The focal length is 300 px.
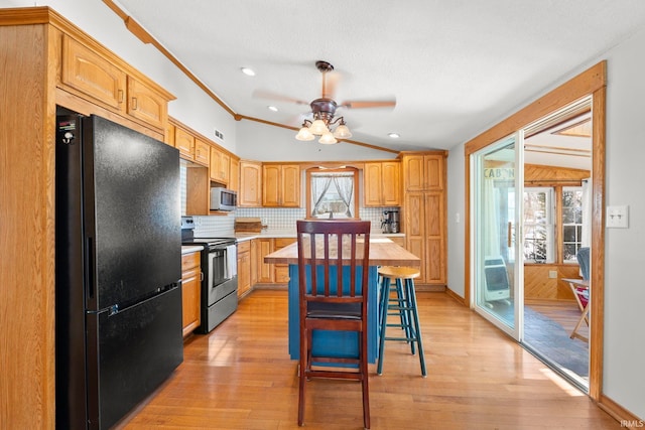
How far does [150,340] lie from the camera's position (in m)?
1.94

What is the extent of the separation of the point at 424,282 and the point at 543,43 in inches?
137

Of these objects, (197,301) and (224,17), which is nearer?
(224,17)

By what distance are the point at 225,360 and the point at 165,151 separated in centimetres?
172

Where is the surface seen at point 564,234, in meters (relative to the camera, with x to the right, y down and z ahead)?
(3.87, 0.31, 4.80)

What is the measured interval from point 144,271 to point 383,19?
7.16 ft

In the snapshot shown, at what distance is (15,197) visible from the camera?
144cm

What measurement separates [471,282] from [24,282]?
13.6 ft

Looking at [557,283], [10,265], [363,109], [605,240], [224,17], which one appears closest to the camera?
[10,265]

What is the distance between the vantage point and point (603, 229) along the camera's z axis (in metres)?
1.86

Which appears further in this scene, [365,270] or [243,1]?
[243,1]

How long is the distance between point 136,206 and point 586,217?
20.0 feet

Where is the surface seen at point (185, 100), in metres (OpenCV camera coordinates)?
(-1.55, -1.31, 3.42)

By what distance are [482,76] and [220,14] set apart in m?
2.04

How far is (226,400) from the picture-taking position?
6.43 feet

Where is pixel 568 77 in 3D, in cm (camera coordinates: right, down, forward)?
(177, -99, 215)

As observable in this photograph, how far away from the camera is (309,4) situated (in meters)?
1.90

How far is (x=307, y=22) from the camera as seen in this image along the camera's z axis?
2080 mm

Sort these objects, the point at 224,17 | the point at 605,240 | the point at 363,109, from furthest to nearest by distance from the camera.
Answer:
the point at 363,109 > the point at 224,17 > the point at 605,240

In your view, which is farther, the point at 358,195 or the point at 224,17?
the point at 358,195

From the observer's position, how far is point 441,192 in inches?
183

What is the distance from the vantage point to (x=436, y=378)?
220 centimetres

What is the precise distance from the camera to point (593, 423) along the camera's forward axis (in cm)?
172
